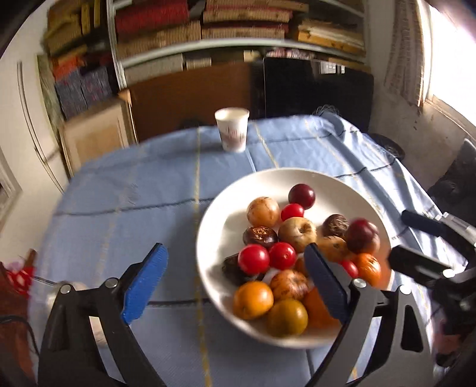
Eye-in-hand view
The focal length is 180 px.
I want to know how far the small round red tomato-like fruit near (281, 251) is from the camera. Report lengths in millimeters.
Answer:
I'd estimate 172 mm.
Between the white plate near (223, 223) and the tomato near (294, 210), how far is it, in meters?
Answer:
Around 0.095 m.
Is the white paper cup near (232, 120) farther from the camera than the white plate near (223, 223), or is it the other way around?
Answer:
The farther one is the white paper cup.
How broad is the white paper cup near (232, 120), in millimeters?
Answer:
Probably around 61 mm.
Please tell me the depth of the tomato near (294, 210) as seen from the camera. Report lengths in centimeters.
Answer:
Roughly 22.6 cm from the viewpoint.
